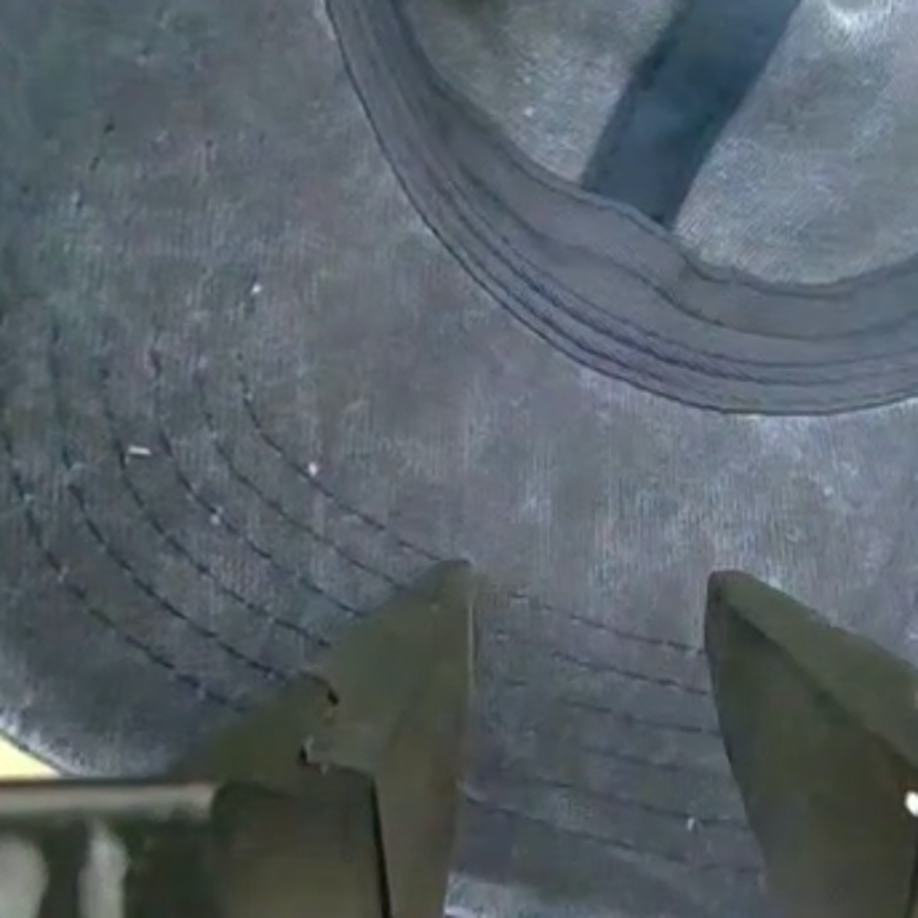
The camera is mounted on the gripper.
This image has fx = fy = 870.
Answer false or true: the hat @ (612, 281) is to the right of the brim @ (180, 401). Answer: true
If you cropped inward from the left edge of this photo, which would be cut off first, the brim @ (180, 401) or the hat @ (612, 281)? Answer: the brim
